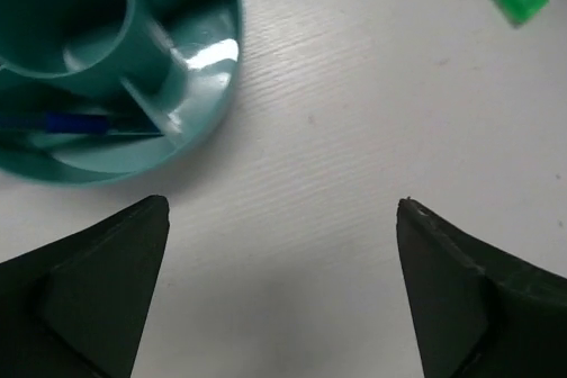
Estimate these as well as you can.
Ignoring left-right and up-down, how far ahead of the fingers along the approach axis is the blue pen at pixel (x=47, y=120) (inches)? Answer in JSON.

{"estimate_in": 2.4}

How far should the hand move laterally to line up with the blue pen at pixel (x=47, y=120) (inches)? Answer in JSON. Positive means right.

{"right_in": -4.4}

